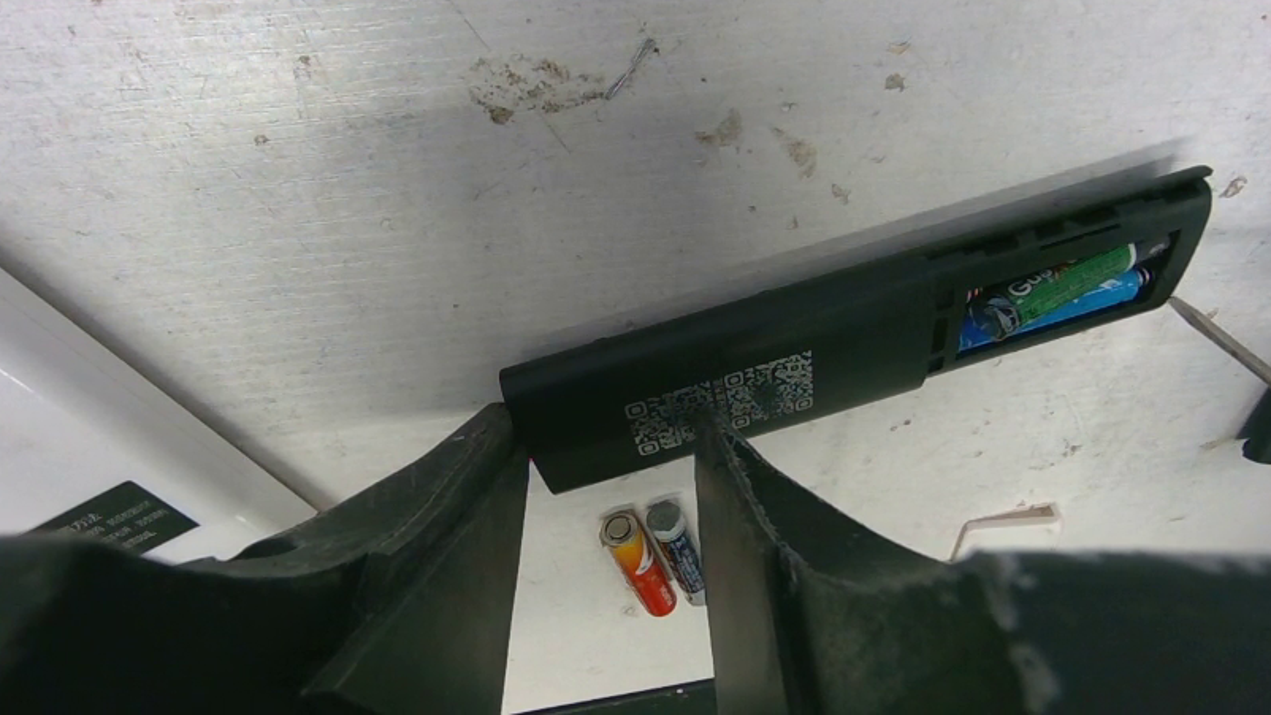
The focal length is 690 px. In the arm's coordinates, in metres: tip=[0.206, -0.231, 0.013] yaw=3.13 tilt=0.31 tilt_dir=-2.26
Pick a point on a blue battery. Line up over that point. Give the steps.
Blue battery: at (1118, 290)
Spot straight below the gripper: (608, 420)
Gap right in the picture ~ 0.114 m
Gap up in the picture ~ 0.022 m
Picture right, in the arm's axes = (cos(yaw), sin(yaw)) = (cos(3.13), sin(3.13)) = (-1.000, 0.012)
Picture up, in the arm's axes = (-sin(yaw), cos(yaw)) = (-0.012, -1.000)
Move = gap right * picture right + gap up * picture up = 0.114 * (-1.000, 0.012) + 0.022 * (-0.012, -1.000) = (-0.114, -0.021) m
New position = tip + move = (0.206, -0.231) + (-0.114, -0.021) = (0.092, -0.252) m
Length of the move = sqrt((-0.114)**2 + (-0.021)**2) = 0.116 m
Already lined up (within 0.02 m)? 0.116 >= 0.02, so no
